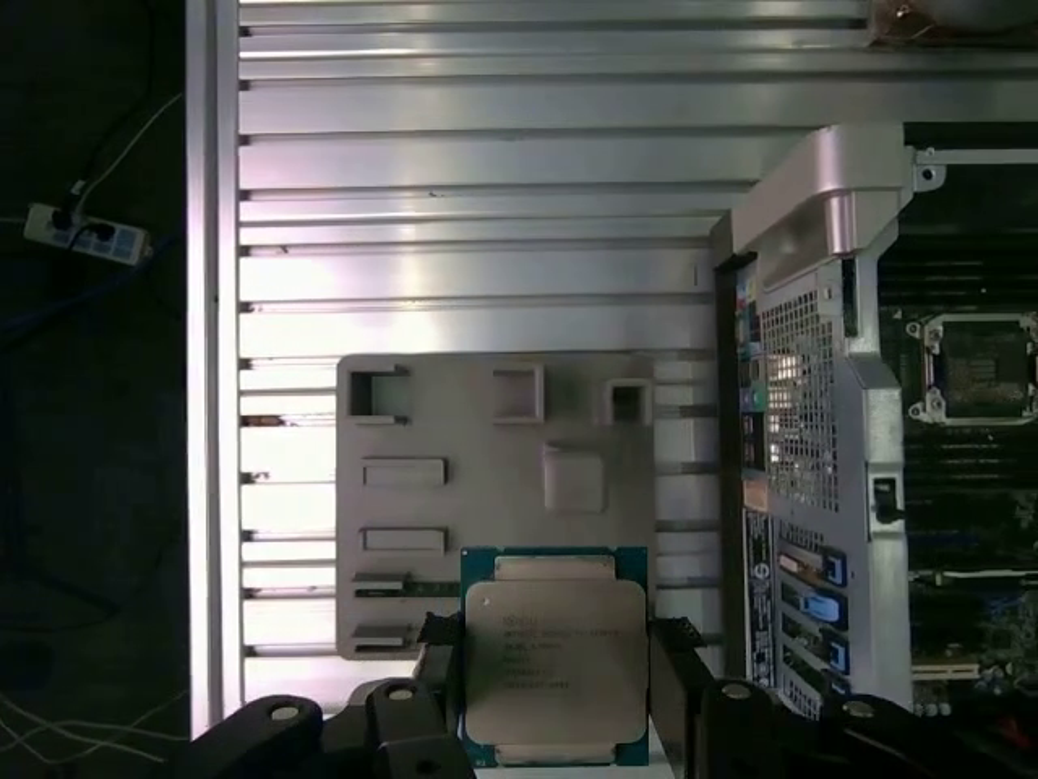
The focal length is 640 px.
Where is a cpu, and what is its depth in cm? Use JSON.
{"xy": [552, 651], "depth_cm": 14.5}
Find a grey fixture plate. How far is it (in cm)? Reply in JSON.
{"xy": [519, 487], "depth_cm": 43.9}
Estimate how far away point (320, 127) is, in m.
0.451
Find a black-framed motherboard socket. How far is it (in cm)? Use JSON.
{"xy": [982, 365], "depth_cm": 43.0}
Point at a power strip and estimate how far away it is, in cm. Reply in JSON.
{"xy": [86, 236], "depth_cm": 124.4}
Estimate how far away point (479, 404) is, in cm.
44.0
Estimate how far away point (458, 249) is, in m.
0.450
